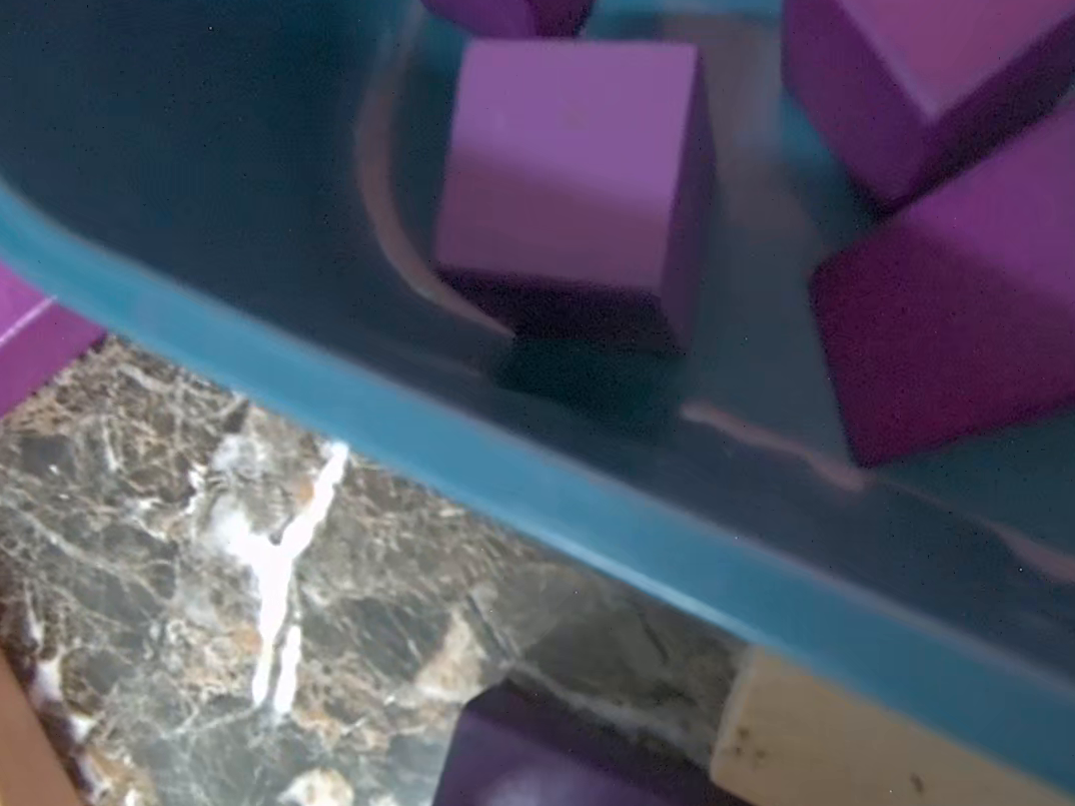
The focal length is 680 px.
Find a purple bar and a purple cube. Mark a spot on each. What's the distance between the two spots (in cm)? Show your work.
Purple bar: at (571, 235), depth ~ 8.3 cm
Purple cube: at (1071, 277), depth ~ 7.3 cm
Offset across the image ~ 5.6 cm
Depth offset = 8.3 - 7.3 = 1.0 cm
Straight-line distance = sqrt(offset across the image**2 + depth offset**2) = sqrt(5.6**2 + 1.0**2) = 5.7 cm
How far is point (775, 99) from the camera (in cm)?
10.9
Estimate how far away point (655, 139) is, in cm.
7.9
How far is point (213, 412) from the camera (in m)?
0.13
